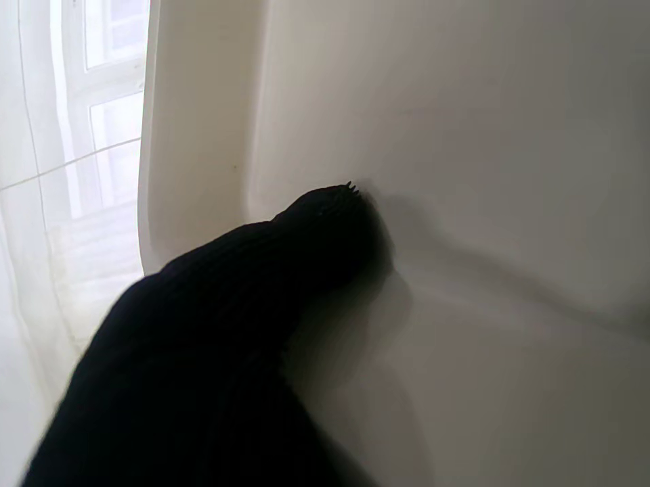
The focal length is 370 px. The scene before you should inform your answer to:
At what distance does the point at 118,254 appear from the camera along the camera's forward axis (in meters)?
0.43

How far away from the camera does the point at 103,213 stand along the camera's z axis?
439mm

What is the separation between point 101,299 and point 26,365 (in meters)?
0.20

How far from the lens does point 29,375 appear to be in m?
0.51

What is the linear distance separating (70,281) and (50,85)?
0.837ft

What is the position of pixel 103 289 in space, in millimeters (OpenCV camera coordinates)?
(-269, 56, 441)

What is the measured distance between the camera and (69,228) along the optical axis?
0.46 metres

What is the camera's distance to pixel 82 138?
454 millimetres

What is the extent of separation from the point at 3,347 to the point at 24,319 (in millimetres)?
72

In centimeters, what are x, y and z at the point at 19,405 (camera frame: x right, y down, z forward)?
(-44.8, 23.8, 52.3)

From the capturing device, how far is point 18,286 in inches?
19.73

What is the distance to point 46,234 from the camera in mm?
476

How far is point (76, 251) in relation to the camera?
0.46 m

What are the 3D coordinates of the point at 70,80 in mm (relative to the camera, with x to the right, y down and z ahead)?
(-323, -207, 460)

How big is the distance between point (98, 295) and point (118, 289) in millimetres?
37

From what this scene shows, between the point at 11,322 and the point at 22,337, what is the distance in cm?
3.0

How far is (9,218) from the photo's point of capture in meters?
0.50
